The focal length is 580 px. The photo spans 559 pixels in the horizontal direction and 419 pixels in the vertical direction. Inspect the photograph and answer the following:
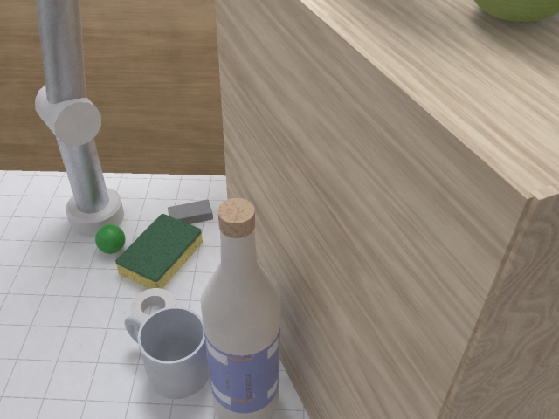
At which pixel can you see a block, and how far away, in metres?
(192, 212), 0.876 metres

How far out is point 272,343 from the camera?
0.550 m

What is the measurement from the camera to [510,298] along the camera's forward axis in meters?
0.293

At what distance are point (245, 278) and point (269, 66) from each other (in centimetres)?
18.0

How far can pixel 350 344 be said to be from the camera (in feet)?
1.554

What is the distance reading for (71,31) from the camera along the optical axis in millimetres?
670

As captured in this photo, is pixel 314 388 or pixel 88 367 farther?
pixel 88 367

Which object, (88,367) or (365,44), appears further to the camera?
(88,367)

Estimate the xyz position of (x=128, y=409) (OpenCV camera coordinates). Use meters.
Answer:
(-0.174, 0.231, 0.656)

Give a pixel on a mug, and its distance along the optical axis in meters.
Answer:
(170, 344), 0.714 meters

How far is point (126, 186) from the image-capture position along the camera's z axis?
0.944 metres

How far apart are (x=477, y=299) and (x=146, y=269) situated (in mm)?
557

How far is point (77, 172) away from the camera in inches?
31.10

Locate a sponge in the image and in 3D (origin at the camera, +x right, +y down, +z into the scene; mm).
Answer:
[159, 251], at (-168, 59, 798)

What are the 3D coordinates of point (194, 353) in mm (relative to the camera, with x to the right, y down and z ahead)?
(-93, 158, 625)

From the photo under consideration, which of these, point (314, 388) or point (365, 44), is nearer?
point (365, 44)

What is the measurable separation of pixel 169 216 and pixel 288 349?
0.979 ft

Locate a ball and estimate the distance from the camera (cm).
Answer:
(110, 238), 80.4 cm

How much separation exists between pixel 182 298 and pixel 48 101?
31.1 cm

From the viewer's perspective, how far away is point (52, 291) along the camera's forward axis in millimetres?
779

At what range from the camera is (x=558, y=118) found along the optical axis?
287mm
